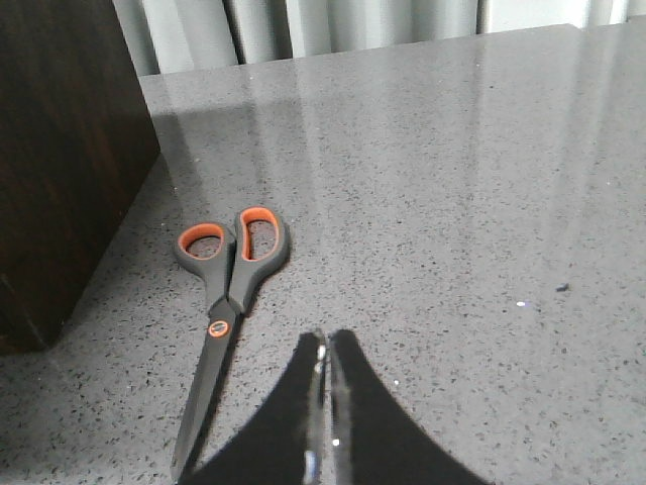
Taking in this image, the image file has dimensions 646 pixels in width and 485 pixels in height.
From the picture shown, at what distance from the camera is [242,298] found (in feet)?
0.93

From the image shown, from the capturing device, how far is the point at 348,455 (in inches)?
2.67

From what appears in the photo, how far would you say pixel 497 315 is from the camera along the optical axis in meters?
0.27

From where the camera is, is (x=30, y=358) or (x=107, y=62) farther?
(x=107, y=62)

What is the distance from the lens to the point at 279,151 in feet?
1.50

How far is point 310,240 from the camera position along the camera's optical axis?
339mm

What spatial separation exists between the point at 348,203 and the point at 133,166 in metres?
0.18

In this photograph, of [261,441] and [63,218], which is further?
[63,218]

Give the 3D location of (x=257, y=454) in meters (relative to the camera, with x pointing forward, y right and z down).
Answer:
(0.067, -0.009, 0.030)

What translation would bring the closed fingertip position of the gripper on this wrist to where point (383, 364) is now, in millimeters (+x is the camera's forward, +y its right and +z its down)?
(130, 27, 34)

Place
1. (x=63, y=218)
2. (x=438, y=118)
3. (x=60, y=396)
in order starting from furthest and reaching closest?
(x=438, y=118) → (x=63, y=218) → (x=60, y=396)

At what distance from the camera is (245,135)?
1.620 ft

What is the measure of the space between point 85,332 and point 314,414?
251 mm

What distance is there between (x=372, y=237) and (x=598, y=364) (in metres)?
0.15

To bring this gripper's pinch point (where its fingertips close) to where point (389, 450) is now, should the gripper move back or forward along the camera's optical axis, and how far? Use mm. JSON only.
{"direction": "back", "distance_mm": 49}

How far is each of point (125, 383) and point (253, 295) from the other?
0.272 ft

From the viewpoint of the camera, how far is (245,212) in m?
0.36

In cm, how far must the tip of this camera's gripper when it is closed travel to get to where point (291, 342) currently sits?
15.2

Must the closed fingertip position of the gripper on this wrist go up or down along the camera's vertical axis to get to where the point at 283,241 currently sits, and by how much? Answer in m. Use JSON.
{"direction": "up", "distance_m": 0.025}

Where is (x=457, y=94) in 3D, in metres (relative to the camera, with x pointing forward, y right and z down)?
(0.522, 0.138, -0.145)

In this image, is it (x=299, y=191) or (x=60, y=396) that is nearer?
(x=60, y=396)

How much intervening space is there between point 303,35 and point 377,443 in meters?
0.67

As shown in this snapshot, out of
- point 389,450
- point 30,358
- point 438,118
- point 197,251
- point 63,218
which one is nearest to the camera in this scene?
point 389,450

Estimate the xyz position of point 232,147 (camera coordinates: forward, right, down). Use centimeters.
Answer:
(47.7, -9.1, -8.2)

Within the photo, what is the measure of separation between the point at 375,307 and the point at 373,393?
198 millimetres

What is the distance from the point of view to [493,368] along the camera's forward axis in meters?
0.24

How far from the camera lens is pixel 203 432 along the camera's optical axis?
22.6 cm
